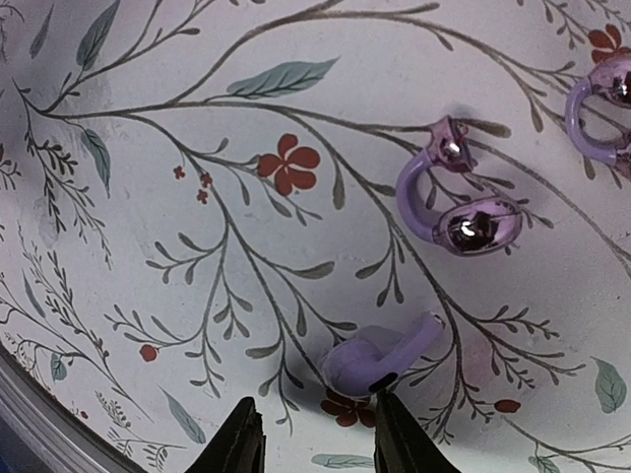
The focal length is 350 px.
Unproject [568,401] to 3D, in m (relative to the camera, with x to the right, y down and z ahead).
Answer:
(0.076, 0.050, 0.077)

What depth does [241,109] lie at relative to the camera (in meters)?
0.08

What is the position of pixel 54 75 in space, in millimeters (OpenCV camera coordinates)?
(-105, -65, 101)

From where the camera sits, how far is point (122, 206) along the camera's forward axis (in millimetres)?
104

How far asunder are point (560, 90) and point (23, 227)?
0.21 m

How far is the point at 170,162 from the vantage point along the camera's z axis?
94 mm

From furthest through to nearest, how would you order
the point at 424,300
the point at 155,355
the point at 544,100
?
the point at 155,355
the point at 424,300
the point at 544,100

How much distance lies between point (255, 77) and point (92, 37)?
0.07m

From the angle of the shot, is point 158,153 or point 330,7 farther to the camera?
point 158,153

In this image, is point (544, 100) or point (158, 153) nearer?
point (544, 100)

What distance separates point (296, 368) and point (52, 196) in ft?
0.39

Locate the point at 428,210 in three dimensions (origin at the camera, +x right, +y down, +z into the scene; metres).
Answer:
(0.026, -0.006, 0.077)

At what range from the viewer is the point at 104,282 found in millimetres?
116

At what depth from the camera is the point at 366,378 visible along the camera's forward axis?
8.0 centimetres

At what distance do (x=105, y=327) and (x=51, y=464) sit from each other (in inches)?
11.25

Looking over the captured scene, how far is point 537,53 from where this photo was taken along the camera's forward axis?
6.0 centimetres

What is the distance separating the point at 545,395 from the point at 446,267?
53 millimetres

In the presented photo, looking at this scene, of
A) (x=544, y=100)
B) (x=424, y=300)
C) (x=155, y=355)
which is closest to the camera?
(x=544, y=100)

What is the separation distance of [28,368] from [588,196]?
0.992 feet

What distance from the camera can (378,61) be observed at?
0.235ft

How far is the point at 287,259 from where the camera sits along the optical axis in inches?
3.57

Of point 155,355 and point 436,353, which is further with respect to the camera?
point 155,355

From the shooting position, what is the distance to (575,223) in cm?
6.7
